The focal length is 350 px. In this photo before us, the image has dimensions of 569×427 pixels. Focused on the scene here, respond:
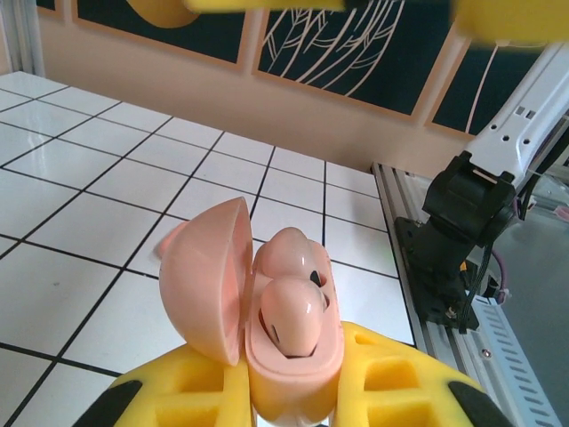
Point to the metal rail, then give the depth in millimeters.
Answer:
(425, 334), 371 millimeters

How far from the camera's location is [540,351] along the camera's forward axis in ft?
1.295

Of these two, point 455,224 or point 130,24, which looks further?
point 130,24

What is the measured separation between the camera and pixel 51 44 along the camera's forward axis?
68.6 centimetres

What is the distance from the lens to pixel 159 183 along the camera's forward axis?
470 mm

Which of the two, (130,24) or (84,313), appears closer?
(84,313)

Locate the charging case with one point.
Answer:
(293,360)

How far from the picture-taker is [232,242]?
0.243ft

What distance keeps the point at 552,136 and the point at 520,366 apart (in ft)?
1.449

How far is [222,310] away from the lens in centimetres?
6.2

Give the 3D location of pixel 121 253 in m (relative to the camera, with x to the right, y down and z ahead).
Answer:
(-0.163, 0.039, 0.352)

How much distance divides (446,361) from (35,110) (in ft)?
2.172

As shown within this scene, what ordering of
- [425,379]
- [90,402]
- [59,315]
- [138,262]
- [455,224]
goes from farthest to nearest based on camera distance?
[455,224] > [138,262] > [59,315] > [90,402] > [425,379]

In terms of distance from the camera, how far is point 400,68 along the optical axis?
2.095 feet

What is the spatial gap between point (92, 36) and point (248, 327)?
0.790 m

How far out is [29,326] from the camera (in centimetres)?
26.9

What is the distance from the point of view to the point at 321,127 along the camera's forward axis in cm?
70.9

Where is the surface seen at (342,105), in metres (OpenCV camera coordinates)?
(0.117, -0.214, 0.684)

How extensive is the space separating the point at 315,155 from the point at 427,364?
68.9 centimetres
